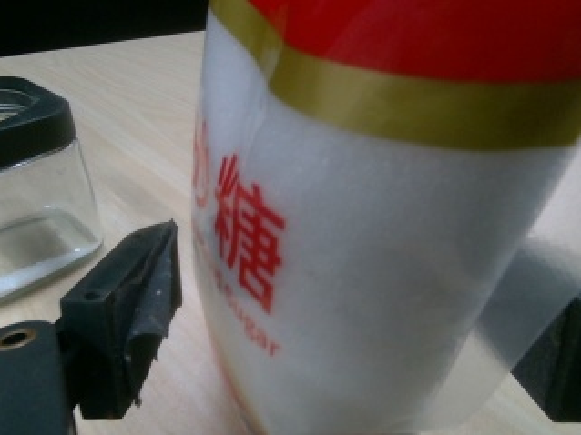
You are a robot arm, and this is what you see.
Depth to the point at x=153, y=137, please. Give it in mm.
342 millimeters
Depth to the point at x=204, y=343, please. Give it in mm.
175 millimeters
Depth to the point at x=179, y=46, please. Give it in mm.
590 millimeters
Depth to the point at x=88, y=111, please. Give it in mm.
380 millimeters
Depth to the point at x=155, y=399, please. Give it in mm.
153 millimeters
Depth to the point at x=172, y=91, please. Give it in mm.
434 millimeters
